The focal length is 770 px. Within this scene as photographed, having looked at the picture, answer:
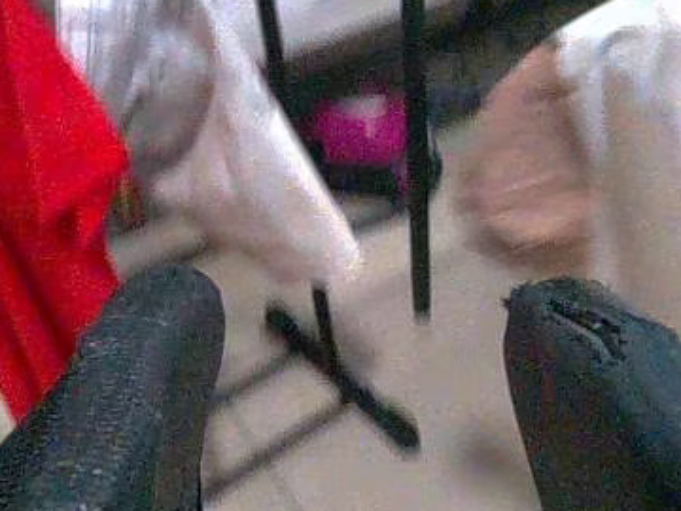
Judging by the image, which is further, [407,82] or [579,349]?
[407,82]

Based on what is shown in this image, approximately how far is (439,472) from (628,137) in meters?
0.740

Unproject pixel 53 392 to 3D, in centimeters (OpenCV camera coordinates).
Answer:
(-2.6, 1.3, 6.9)

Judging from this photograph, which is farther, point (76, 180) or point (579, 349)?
point (76, 180)

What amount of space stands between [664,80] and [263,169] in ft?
1.496

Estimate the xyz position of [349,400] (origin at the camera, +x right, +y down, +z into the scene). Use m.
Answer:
(0.010, 0.210, 1.103)

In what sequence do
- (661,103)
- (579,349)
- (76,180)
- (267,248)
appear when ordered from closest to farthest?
(579,349), (661,103), (76,180), (267,248)

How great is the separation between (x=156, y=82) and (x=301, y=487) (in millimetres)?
582

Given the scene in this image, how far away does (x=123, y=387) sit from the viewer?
68 millimetres

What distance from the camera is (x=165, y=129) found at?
0.731m

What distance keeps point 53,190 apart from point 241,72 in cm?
20.4

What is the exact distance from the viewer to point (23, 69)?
0.574 meters

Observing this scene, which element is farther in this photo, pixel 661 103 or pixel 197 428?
pixel 661 103

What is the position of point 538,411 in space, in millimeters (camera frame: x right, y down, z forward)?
(23, 19, 92)

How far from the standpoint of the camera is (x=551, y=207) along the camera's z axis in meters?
0.396

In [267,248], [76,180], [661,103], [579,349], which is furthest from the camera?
[267,248]

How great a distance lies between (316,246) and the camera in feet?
2.532

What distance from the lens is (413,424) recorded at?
1.067 m

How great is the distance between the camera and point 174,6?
654 millimetres

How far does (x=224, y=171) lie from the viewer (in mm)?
750

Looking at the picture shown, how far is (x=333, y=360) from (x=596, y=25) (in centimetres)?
80.7

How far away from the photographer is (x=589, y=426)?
3.00 inches

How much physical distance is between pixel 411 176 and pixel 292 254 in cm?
32.3
